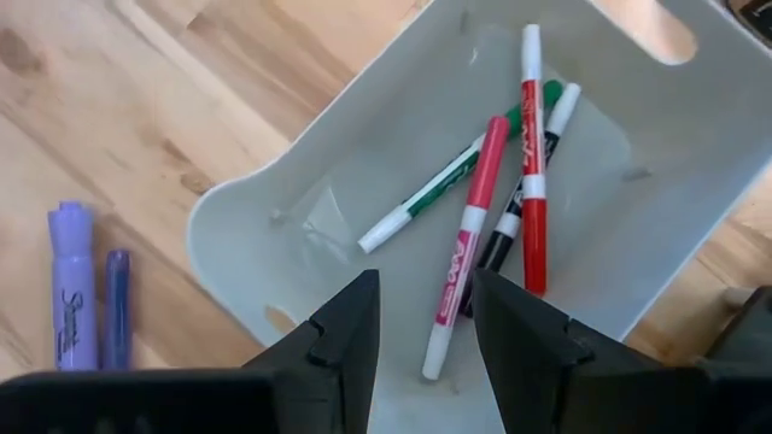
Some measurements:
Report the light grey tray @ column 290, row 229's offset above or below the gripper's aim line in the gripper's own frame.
2.3 cm down
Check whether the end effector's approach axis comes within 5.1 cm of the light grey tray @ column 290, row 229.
no
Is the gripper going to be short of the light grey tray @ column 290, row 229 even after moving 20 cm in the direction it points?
no
